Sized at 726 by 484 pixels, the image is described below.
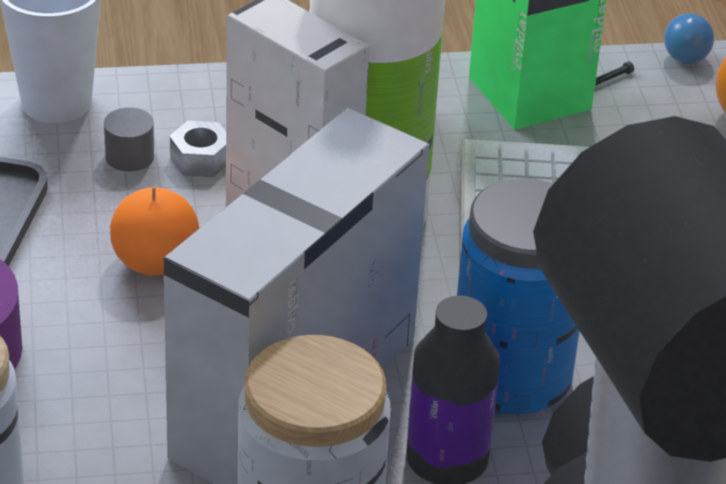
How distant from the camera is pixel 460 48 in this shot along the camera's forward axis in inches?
123.12

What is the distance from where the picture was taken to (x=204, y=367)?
126.9 cm

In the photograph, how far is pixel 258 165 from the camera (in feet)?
4.775

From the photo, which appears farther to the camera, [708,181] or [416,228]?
[416,228]

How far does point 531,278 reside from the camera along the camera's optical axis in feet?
4.284

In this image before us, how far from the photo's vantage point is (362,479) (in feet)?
4.005

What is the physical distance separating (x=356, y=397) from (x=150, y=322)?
0.882ft

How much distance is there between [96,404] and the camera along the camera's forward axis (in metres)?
1.375

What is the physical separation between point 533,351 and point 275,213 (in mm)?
191

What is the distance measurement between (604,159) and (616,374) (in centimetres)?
9.5

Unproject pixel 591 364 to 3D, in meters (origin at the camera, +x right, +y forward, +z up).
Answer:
(0.149, 1.423, -0.080)

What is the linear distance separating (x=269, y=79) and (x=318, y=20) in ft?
0.163

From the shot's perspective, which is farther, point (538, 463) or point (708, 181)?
point (538, 463)

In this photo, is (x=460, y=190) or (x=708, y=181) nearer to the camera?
(x=708, y=181)

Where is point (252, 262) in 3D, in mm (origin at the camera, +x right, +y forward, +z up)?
(-63, 1236, -12)

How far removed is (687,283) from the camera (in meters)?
0.883

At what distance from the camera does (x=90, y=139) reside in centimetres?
158.6

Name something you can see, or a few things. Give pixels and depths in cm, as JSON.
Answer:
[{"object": "box", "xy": [292, 276], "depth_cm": 124.5}, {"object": "ball", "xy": [689, 38], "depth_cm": 166.7}]
